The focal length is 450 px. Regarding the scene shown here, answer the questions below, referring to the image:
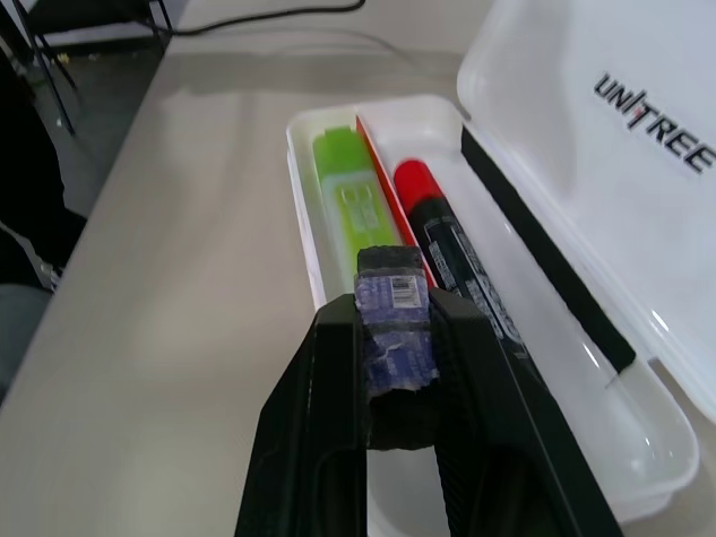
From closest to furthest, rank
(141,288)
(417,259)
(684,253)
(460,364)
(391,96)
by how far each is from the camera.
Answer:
(460,364) → (417,259) → (684,253) → (141,288) → (391,96)

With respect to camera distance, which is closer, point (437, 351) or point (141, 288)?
point (437, 351)

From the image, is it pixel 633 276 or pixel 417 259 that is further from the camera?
pixel 633 276

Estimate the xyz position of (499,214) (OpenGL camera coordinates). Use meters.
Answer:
(0.063, 0.024, -0.201)

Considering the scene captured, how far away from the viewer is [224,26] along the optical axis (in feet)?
1.154

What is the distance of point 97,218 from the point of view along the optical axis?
21.3 cm

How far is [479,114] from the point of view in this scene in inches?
8.71

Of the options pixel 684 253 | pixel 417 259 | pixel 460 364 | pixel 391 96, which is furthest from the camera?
pixel 391 96

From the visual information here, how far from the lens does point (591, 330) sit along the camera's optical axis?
15.5 cm

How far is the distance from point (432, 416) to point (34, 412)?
143 mm

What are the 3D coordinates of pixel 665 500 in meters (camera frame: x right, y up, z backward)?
(0.084, -0.063, -0.121)

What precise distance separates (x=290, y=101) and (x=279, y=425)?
0.246 meters

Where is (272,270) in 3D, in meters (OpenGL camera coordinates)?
(-0.035, -0.001, -0.183)

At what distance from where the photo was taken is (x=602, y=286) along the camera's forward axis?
0.503ft

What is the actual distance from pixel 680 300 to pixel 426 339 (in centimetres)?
9.9

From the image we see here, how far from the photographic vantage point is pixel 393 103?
23.7 centimetres

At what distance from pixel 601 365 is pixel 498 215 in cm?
7.9

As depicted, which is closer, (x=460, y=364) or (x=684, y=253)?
(x=460, y=364)

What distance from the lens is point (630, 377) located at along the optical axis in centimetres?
14.2

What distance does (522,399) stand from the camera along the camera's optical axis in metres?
0.063

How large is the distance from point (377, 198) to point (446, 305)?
11.5 cm

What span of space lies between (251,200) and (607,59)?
15.6 cm

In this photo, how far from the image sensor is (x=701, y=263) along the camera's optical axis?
127mm
